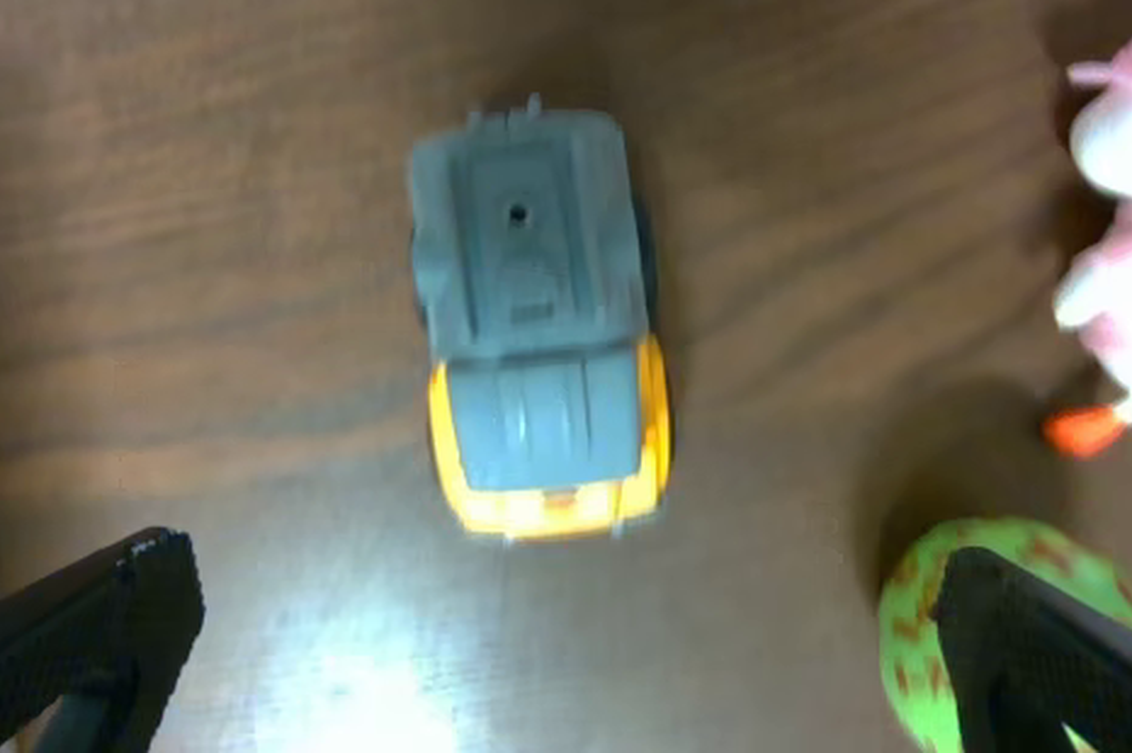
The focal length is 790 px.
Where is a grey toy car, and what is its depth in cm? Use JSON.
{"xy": [533, 258], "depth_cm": 16.2}
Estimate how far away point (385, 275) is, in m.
0.23
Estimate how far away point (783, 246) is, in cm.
23.0
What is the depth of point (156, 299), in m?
0.23
